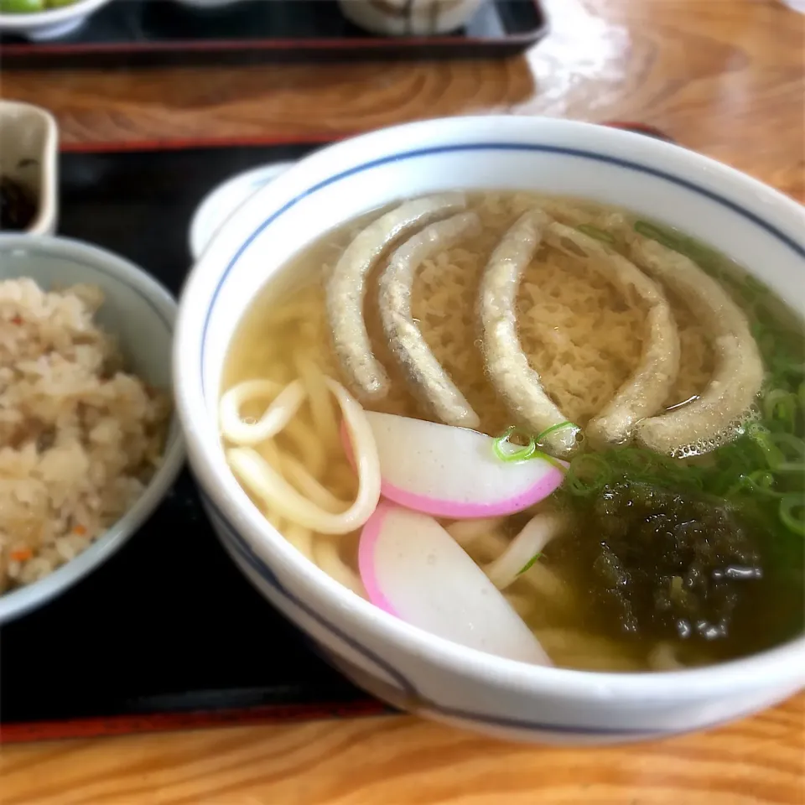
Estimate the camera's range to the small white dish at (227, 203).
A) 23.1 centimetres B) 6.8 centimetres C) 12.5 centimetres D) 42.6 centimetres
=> D) 42.6 centimetres
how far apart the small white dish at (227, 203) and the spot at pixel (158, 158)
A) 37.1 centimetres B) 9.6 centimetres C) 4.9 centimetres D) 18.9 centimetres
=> C) 4.9 centimetres
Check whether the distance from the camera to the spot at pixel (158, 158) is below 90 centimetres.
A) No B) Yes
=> B) Yes
